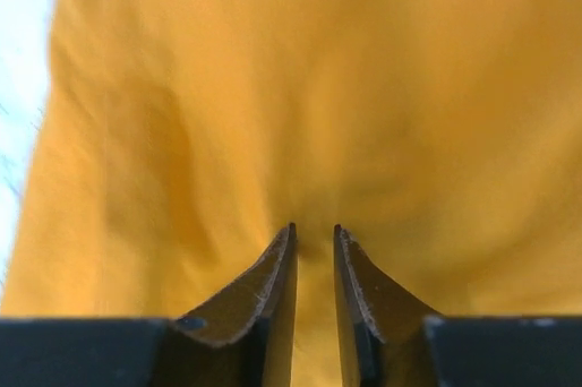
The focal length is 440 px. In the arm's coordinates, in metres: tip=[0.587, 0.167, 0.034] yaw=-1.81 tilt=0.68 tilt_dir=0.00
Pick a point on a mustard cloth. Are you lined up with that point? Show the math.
Mustard cloth: pixel (447, 80)
Spot straight below the gripper: (318, 231)
Error right in the image ≈ 0.042 m
Error up in the image ≈ 0.051 m
Image right, in the arm's axes = (cos(yaw), sin(yaw)) = (cos(-1.81), sin(-1.81)) = (-0.237, -0.972)
Image up, in the arm's axes = (-sin(yaw), cos(yaw)) = (0.972, -0.237)
Move = error right × image right + error up × image up = 0.042 × (-0.237, -0.972) + 0.051 × (0.972, -0.237) = (0.040, -0.053) m
Target = tip + move = (0.587, 0.167) + (0.040, -0.053) = (0.627, 0.114) m
Length of the move = √(0.040² + (-0.053)²) = 0.066 m
Lined up (within 0.02 m)? 0.066 ≥ 0.02, so no
